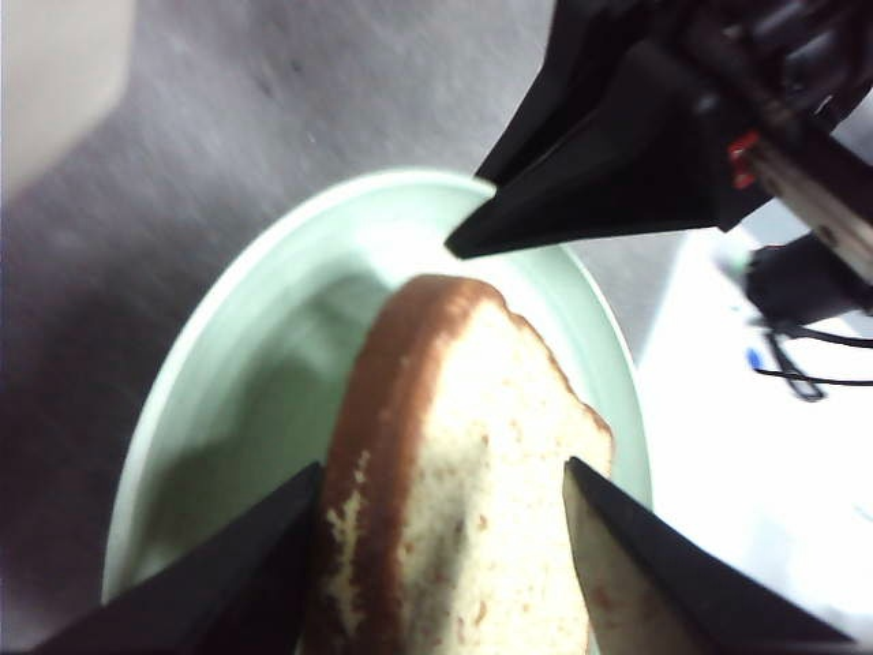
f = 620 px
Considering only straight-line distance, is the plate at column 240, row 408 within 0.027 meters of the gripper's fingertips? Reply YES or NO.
NO
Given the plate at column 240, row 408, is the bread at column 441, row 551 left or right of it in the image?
Right
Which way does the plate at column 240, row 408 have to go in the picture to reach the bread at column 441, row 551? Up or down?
Down
